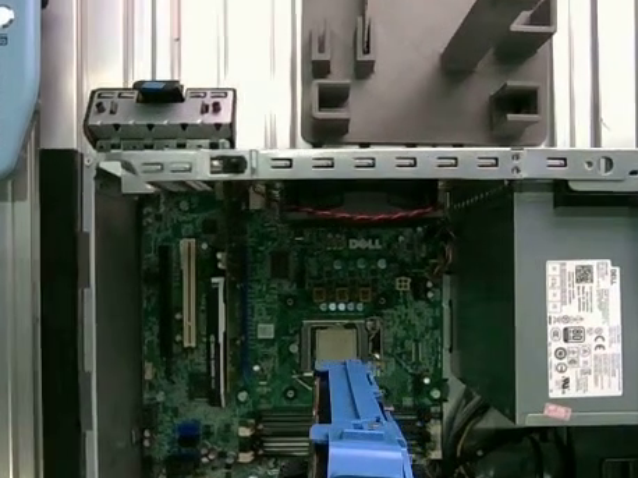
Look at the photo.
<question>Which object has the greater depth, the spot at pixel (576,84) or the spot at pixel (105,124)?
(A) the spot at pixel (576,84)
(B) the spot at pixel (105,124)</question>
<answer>(A) the spot at pixel (576,84)</answer>
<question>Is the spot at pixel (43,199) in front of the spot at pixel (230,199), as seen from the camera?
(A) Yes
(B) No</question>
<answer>(A) Yes</answer>
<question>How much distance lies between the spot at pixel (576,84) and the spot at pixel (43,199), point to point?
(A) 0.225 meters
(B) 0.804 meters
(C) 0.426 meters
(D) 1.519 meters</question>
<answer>(C) 0.426 meters</answer>
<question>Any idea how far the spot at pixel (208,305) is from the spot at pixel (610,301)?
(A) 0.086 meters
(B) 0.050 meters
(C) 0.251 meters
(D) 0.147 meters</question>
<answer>(C) 0.251 meters</answer>
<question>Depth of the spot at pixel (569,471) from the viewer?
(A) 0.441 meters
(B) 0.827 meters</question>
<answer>(A) 0.441 meters</answer>
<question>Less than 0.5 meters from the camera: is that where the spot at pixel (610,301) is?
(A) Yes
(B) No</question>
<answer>(A) Yes</answer>
